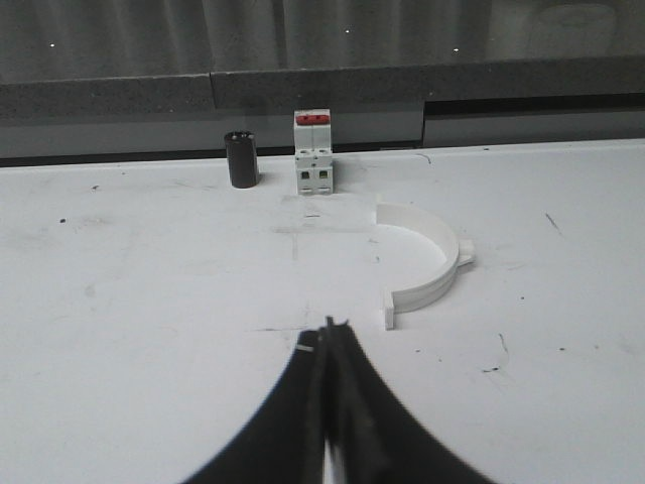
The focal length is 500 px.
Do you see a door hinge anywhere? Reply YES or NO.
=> NO
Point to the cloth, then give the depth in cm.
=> no cloth in view
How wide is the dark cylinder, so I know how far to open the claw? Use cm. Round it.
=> roughly 3 cm
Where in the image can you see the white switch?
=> (x=313, y=151)
